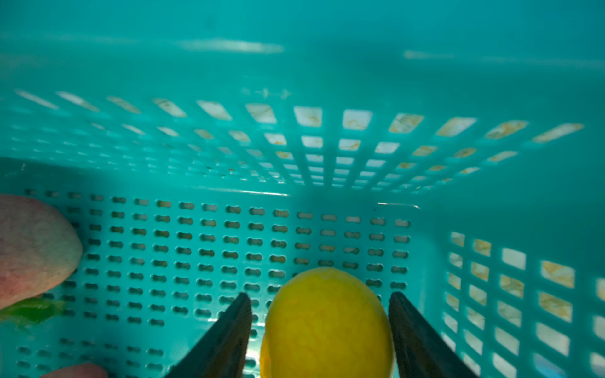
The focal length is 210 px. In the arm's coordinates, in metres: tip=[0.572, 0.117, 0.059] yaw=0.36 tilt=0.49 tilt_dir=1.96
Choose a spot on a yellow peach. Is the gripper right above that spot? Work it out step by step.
Yellow peach: at (326, 323)
Spot straight below the gripper: (315, 305)
Gap right in the picture ~ 0.004 m
Gap up in the picture ~ 0.004 m
Picture right, in the arm's axes = (cos(yaw), sin(yaw)) = (cos(0.36), sin(0.36)) = (0.936, 0.352)
Picture up, in the arm's axes = (-sin(yaw), cos(yaw)) = (-0.352, 0.936)
Move = gap right * picture right + gap up * picture up = 0.004 * (0.936, 0.352) + 0.004 * (-0.352, 0.936) = (0.002, 0.005) m
Target = tip + move = (0.572, 0.117) + (0.002, 0.005) = (0.574, 0.122) m
Distance to move = sqrt(0.002**2 + 0.005**2) = 0.005 m
Lined up (within 0.02 m)? 0.005 < 0.02, so yes
